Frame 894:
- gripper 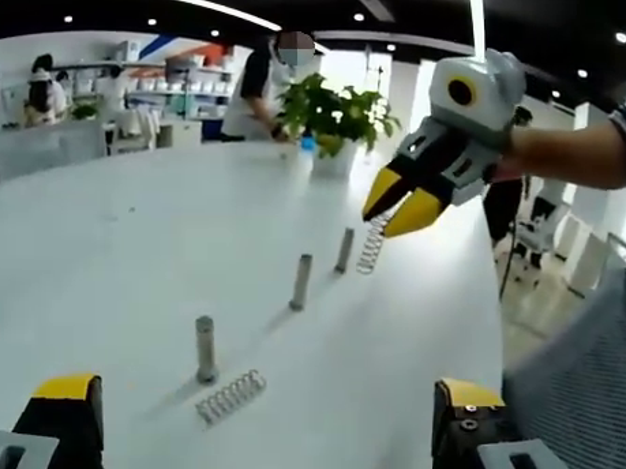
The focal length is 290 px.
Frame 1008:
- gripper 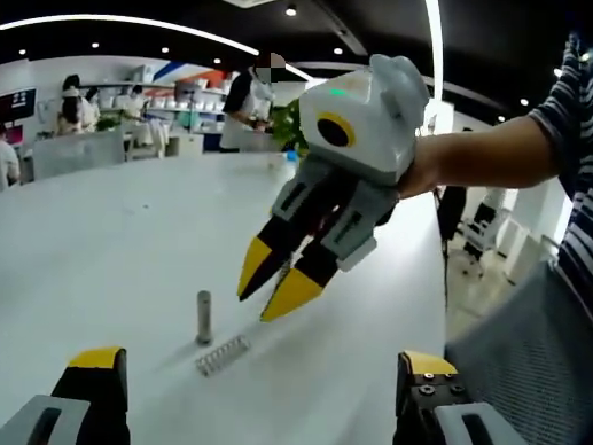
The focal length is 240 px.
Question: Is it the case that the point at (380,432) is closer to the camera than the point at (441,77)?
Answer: yes

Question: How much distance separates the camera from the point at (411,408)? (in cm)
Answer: 6.4 cm

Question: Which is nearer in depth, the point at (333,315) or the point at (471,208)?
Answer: the point at (333,315)

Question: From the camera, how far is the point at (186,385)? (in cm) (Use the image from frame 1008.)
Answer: 14.5 cm

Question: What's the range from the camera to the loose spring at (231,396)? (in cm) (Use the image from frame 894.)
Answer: 17.4 cm

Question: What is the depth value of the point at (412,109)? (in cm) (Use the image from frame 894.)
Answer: 453.1 cm

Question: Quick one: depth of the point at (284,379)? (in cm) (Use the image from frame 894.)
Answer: 19.9 cm

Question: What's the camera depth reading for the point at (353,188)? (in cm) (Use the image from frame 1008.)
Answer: 17.5 cm

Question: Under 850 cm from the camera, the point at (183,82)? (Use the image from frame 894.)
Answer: yes

